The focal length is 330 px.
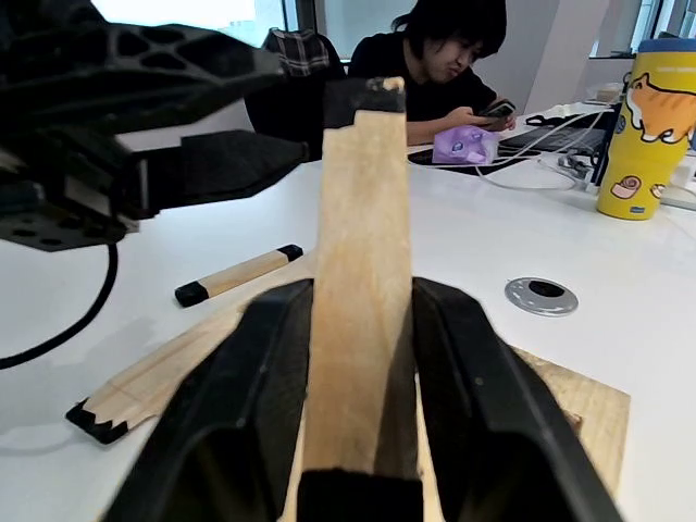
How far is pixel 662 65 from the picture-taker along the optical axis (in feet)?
1.176

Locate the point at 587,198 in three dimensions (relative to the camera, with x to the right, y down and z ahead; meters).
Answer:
(0.373, -0.126, 0.525)

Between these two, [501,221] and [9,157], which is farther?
[501,221]

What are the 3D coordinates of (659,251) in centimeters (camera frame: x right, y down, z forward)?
(34.1, -2.9, 36.5)

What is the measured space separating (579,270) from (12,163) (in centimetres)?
40.9

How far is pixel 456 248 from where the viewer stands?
0.389m

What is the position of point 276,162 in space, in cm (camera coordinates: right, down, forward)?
(-3.2, -4.8, 13.8)

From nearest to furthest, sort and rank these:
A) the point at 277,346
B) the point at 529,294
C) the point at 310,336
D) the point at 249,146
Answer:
the point at 277,346 < the point at 310,336 < the point at 249,146 < the point at 529,294

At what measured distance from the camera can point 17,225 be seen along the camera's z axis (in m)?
0.101

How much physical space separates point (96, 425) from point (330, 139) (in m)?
0.203

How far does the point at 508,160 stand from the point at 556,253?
46.8 cm

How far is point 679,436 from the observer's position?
18.0 cm

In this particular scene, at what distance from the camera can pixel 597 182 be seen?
49.1 centimetres

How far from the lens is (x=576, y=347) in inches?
9.63

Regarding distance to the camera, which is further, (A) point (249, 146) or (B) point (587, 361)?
(B) point (587, 361)

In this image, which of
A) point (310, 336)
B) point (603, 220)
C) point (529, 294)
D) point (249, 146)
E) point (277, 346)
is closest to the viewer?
point (277, 346)

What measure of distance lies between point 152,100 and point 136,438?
0.633 feet

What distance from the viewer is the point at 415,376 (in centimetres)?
8.2

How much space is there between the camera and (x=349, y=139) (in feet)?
0.361

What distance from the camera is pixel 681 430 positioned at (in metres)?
0.183

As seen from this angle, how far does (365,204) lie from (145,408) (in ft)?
0.632

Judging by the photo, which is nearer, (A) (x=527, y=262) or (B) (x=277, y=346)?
(B) (x=277, y=346)

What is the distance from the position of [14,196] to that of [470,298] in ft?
0.422
